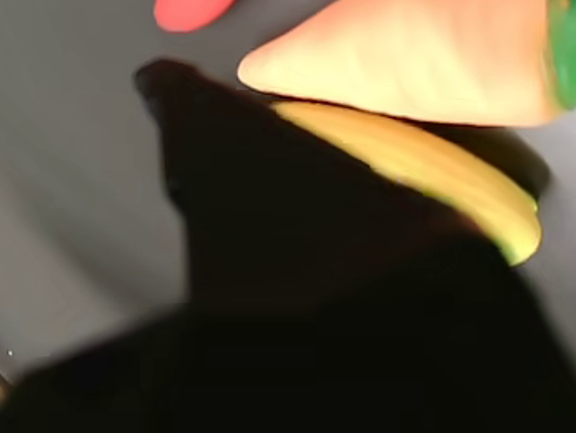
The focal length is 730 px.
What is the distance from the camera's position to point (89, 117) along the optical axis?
30.4 centimetres

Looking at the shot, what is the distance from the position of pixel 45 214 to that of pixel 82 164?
53 millimetres

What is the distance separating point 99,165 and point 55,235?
0.068 metres

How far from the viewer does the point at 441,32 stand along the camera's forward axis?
170 millimetres

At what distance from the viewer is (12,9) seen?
29.2 cm

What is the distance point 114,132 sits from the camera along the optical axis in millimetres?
300

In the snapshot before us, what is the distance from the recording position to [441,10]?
0.169 m

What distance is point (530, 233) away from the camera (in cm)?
20.6

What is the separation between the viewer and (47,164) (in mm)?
335

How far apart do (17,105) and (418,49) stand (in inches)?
8.65

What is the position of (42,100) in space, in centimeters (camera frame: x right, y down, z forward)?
(-11.2, -5.3, 31.3)

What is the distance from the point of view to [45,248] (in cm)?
37.6

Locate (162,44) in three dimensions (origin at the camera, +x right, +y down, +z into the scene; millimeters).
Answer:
(-47, -65, 264)

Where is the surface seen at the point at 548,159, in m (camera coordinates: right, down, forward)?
(0.083, -0.017, 0.213)

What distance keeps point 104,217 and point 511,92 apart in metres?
0.223

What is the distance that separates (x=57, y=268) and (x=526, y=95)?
0.946 ft

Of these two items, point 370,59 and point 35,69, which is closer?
point 370,59

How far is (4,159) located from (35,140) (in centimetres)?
3.3

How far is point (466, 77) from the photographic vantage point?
17.1 centimetres

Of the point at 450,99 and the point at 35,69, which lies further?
the point at 35,69
